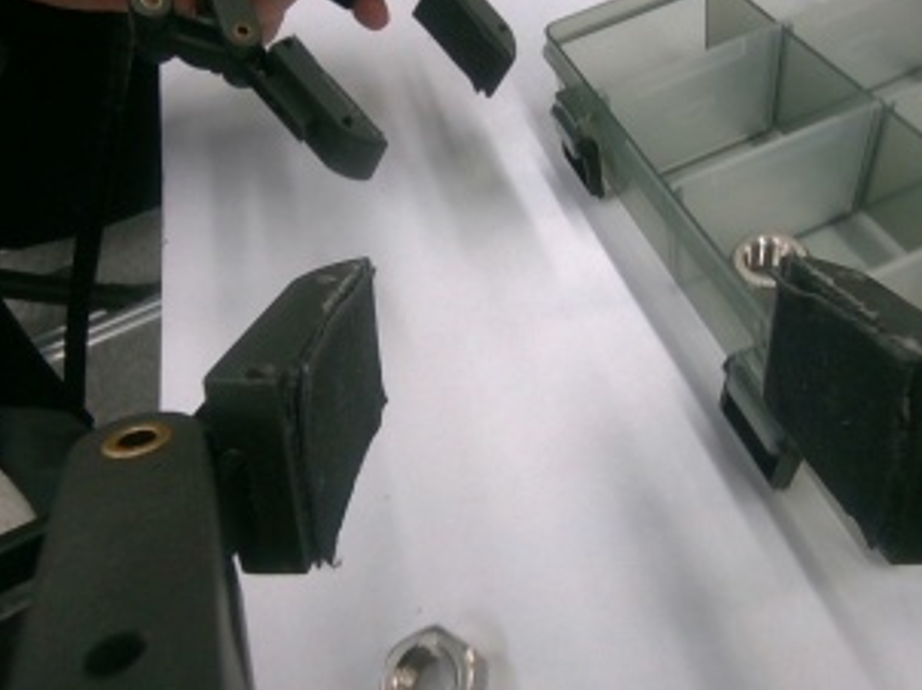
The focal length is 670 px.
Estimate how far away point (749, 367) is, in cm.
14.9
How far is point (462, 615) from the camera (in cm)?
16.1
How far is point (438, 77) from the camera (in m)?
0.31
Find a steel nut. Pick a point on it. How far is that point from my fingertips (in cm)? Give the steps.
Where the fingertips would meet: at (579, 362), depth ≈ 11.2 cm
Steel nut: at (431, 651), depth ≈ 14.6 cm
Forward = object depth - fingertip depth = 14.6 - 11.2 = 3.4 cm
Right of the fingertips ≈ -3.0 cm
Down from the fingertips ≈ 6.6 cm
Straight-line distance = sqrt(forward^2 + right^2 + down^2) = sqrt(3.4^2 + (-3.0)^2 + 6.6^2) = 8.0 cm
